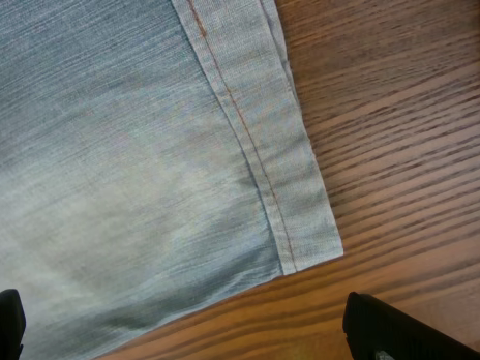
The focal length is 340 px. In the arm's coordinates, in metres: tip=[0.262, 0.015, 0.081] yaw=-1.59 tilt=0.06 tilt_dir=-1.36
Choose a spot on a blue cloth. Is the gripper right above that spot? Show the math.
Blue cloth: at (92, 177)
Going straight down, the gripper lands at: (182, 179)
Offset right in the image ≈ -0.048 m
Offset up in the image ≈ 0.002 m
Image right, in the arm's axes = (cos(yaw), sin(yaw)) = (cos(-1.59), sin(-1.59)) = (-0.019, -1.000)
Image up, in the arm's axes = (-sin(yaw), cos(yaw)) = (1.000, -0.019)
Move = offset right * image right + offset up * image up = -0.048 * (-0.019, -1.000) + 0.002 * (1.000, -0.019) = (0.003, 0.048) m
Goal = tip + move = (0.262, 0.015) + (0.003, 0.048) = (0.265, 0.063) m
Distance to move = sqrt(0.003^2 + 0.048^2) = 0.048 m
Lined up (within 0.02 m)? 0.048 >= 0.02, so no
